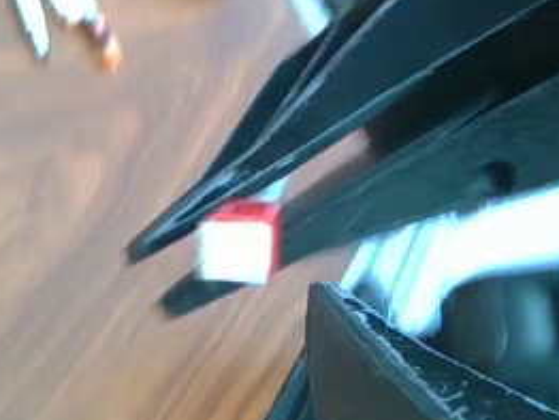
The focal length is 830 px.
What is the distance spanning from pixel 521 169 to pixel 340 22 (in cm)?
6.4

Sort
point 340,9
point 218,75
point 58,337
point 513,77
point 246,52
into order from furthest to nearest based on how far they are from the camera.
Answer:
point 246,52, point 218,75, point 58,337, point 340,9, point 513,77

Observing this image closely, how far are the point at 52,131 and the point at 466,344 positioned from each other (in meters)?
0.245

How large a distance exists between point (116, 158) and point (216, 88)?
0.129 m

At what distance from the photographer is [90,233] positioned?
15.12 inches

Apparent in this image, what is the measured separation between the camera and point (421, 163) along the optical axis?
185 millimetres

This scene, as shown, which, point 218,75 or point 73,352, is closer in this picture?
point 73,352

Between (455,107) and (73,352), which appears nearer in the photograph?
(455,107)

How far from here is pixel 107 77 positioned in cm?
43.2

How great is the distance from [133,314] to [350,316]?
0.917 ft

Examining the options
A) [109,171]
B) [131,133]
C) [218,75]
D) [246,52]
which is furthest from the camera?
[246,52]

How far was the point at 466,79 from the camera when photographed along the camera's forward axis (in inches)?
7.25

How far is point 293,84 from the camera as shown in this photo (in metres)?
0.222

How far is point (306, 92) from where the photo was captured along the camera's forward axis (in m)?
0.192

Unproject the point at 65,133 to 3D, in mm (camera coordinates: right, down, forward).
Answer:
(-103, -37, 389)

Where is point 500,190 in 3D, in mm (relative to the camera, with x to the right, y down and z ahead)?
(46, -4, 184)

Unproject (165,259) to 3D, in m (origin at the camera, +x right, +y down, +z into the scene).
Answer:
(-0.059, 0.025, 0.427)

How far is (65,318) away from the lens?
0.354m

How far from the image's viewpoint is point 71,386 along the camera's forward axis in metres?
0.345

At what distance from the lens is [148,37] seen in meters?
0.478

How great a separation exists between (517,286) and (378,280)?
0.569 feet

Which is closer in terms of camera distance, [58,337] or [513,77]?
[513,77]

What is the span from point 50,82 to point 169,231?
0.729ft
